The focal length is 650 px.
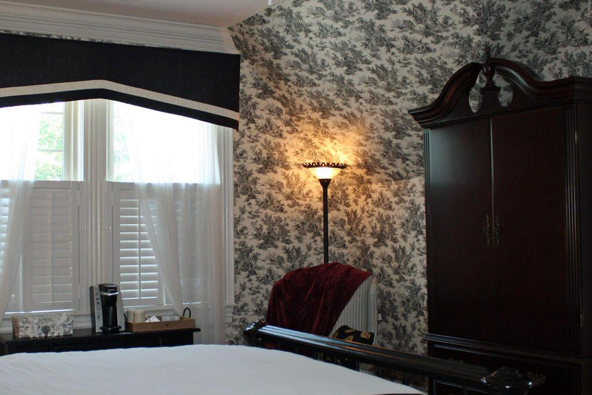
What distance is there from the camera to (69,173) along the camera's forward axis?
4.03m

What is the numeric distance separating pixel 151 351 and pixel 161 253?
56.0 inches

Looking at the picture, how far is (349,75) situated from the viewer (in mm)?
4118

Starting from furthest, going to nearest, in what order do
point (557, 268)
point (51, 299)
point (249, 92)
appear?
point (249, 92) > point (51, 299) > point (557, 268)

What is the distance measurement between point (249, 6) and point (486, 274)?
211 cm

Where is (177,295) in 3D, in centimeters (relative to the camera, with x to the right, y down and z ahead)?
(-77, 64, 419)

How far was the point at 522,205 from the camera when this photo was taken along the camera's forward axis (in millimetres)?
3020

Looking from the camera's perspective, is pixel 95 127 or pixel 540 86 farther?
pixel 95 127

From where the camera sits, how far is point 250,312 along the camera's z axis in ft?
15.0

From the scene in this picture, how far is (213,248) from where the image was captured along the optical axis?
4320 millimetres

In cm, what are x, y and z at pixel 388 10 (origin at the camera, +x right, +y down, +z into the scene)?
(49, -100, 358)

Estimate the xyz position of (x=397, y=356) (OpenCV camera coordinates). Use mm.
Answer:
(344, 546, 2255)

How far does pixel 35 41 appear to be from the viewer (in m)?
3.88

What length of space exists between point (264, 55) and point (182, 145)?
839mm

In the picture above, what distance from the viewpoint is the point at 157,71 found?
4.23m

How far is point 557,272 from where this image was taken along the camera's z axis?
287cm

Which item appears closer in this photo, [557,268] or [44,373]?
[44,373]

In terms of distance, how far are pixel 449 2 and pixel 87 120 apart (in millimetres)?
2259

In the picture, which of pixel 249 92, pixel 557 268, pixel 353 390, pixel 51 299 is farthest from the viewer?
pixel 249 92

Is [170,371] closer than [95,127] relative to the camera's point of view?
Yes

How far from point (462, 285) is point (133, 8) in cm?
254

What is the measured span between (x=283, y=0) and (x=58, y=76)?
1.44m

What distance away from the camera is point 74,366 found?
2.45m
